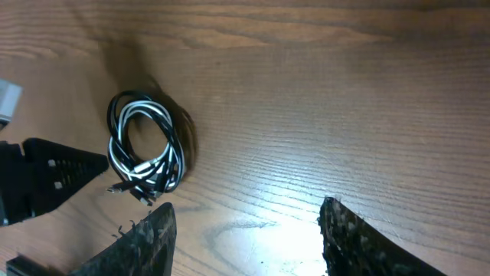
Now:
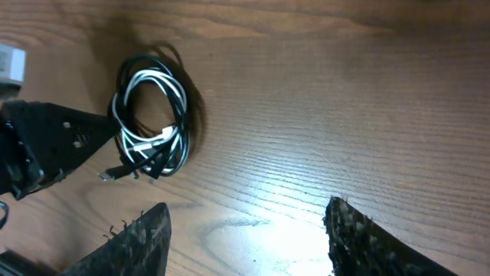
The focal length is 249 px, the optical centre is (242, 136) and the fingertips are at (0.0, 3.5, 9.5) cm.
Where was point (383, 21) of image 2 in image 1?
[383, 29]
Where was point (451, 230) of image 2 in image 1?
[453, 229]
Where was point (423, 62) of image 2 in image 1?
[421, 67]
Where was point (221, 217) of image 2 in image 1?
[229, 219]
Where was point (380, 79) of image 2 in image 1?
[381, 84]
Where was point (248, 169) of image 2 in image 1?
[255, 173]
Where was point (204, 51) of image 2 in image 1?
[212, 60]
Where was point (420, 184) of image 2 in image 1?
[422, 184]
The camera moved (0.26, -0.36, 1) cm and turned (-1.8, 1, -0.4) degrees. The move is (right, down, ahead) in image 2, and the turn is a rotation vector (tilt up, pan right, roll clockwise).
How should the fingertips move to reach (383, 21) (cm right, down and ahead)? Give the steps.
In image 1: (383, 29)
Lens distortion: small
Without the rotation = (383, 29) rotated by (1.8, -1, 0.4) degrees = (380, 22)
Parallax in x = 380 − 383 = -3 px, too small to triangulate
Depth by eye ≈ 19.0 cm
Right of the camera ≈ 10.9 cm
Down from the camera ≈ -8.9 cm
From the fingertips = (right, down, depth) − fingertips = (10.9, -8.9, 19.0) − (0.0, 3.5, 9.5) = (10.9, -12.4, 9.5) cm
If I closed now, would that point be between the fingertips? no
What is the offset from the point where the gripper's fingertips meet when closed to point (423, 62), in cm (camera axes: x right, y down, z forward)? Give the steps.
In image 1: (421, 67)
Lens distortion: small
Without the rotation = (421, 67) rotated by (1.8, -1, 0.4) degrees = (417, 61)
Parallax in x = 417 − 423 = -6 px, too small to triangulate
Depth by eye ≈ 18.3 cm
Right of the camera = (x − centre x) × depth / focal length = (423 − 242) × 18.3 / 249 = 13.3 cm
Down from the camera = (y − centre y) × depth / focal length = (62 − 136) × 18.3 / 249 = -5.4 cm
From the fingertips = (right, down, depth) − fingertips = (13.3, -5.4, 18.3) − (0.0, 3.5, 9.5) = (13.3, -8.9, 8.8) cm
If I closed now, would that point be between the fingertips? no
